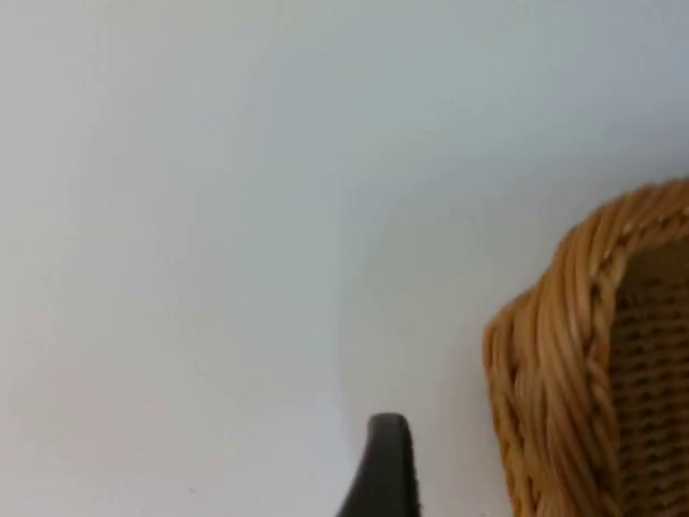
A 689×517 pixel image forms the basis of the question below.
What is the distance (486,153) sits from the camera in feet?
0.787

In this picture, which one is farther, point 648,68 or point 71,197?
point 648,68

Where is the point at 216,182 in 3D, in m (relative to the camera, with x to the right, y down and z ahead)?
(-0.041, -0.027, 0.205)

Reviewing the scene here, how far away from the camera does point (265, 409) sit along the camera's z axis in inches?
8.22

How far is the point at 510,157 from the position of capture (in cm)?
24.4

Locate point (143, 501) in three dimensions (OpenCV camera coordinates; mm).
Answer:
(-60, 68, 196)

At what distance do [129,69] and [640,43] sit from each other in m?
0.198

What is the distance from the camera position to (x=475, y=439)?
234 mm

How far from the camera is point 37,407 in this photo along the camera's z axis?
0.611ft

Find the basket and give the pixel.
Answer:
(560, 367)

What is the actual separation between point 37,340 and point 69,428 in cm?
2.6

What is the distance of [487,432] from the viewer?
0.236 metres

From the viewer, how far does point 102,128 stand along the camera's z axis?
193 mm

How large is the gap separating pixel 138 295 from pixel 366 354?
76 mm

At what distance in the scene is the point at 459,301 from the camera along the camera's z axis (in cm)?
23.4

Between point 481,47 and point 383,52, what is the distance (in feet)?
0.130
